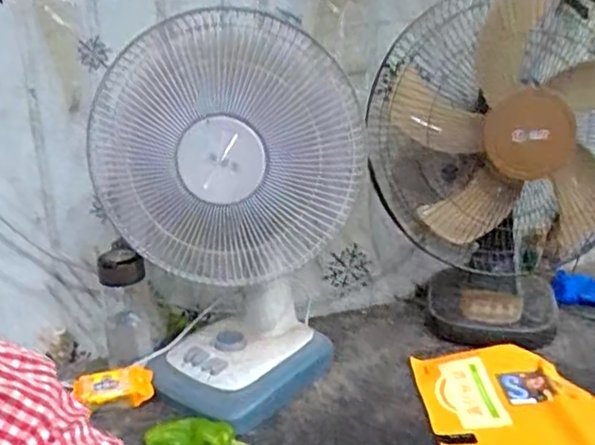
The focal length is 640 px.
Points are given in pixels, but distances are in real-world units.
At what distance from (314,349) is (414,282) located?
0.839ft

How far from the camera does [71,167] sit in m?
0.866

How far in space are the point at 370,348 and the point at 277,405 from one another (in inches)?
7.42

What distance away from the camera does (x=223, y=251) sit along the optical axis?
0.747 m

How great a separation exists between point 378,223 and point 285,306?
0.236m

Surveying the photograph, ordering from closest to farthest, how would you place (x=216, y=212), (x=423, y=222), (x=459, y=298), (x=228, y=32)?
(x=216, y=212) → (x=228, y=32) → (x=423, y=222) → (x=459, y=298)

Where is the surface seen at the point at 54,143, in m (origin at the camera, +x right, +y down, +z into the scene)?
(-0.330, -0.107, 0.856)

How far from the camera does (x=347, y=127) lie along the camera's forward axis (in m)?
0.702

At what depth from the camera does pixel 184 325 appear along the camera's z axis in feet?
3.261

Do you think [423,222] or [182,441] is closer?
[182,441]

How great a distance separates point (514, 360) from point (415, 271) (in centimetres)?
25.2

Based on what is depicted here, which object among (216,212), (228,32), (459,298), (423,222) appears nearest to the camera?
(216,212)

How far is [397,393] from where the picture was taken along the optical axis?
2.841ft

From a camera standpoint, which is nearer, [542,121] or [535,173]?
[542,121]

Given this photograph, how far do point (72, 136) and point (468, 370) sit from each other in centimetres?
61.9

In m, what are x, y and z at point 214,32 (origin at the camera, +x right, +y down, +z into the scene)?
(-0.109, -0.249, 0.831)

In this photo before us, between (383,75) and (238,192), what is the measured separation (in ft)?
1.256

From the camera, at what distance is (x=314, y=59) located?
715mm

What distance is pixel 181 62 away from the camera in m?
0.812

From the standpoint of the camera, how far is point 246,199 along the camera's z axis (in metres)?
0.709

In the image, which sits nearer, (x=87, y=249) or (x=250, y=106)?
(x=250, y=106)

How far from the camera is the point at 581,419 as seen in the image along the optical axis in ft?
2.498

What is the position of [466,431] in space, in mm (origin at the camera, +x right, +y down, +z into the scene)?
(203, 252, 774)
